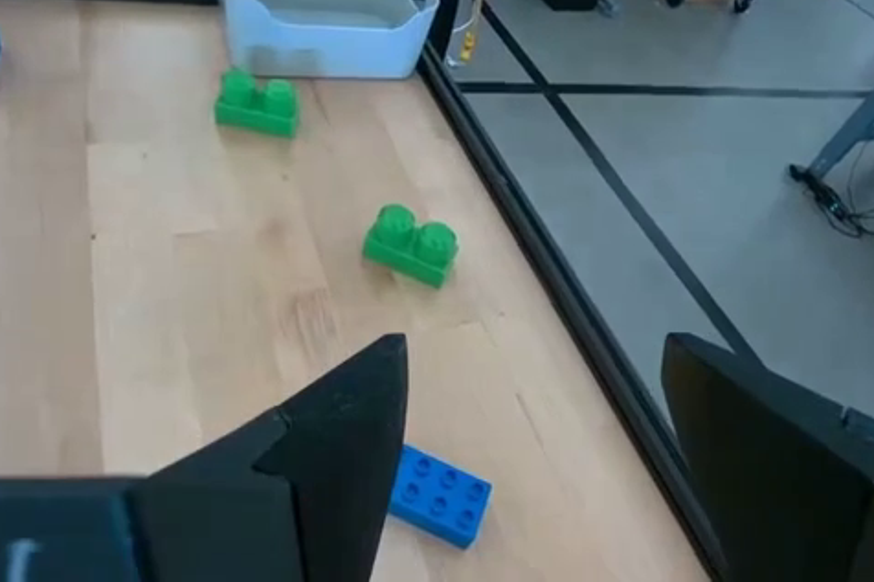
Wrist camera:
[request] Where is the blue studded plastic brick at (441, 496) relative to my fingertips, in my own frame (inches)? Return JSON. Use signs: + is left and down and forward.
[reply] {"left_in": 1.2, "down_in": 6.8, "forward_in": 6.0}
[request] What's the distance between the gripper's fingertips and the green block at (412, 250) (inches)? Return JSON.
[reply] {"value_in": 12.7}
